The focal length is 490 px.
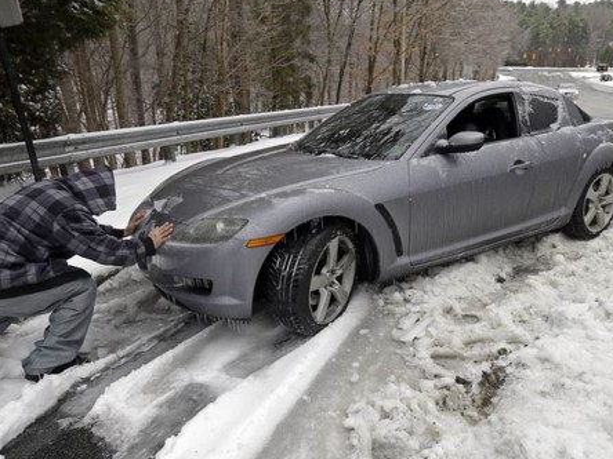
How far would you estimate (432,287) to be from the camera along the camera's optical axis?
3.65 m

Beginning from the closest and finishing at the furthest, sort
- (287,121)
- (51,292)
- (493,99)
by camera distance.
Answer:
(51,292), (493,99), (287,121)

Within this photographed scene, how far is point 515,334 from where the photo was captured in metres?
3.00

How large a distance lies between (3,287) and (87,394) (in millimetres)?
717

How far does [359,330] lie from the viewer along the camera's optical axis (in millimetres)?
3145

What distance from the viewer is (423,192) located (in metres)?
3.36

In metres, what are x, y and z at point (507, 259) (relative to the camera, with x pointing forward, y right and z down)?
(4.25, 1.72, 0.27)

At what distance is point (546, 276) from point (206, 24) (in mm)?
14509

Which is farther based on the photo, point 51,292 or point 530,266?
point 530,266

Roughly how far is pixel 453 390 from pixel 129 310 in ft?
7.28

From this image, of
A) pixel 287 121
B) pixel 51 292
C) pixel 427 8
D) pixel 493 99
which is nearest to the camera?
pixel 51 292

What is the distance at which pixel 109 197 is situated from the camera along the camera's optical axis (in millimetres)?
2732

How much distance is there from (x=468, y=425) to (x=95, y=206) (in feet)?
7.38

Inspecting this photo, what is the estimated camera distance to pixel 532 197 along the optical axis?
13.3 feet

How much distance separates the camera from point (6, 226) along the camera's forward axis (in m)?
2.47

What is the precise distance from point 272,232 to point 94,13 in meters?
7.54

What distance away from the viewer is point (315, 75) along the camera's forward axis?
26.2 meters

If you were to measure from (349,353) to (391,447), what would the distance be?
78cm

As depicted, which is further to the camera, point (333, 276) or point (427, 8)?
point (427, 8)

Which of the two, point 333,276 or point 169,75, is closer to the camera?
point 333,276

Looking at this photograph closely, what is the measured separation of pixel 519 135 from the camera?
4.05 metres

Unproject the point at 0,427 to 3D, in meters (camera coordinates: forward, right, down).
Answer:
(2.24, -1.48, 0.96)

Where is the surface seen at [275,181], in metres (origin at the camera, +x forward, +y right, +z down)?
(3.17, -0.20, -0.31)
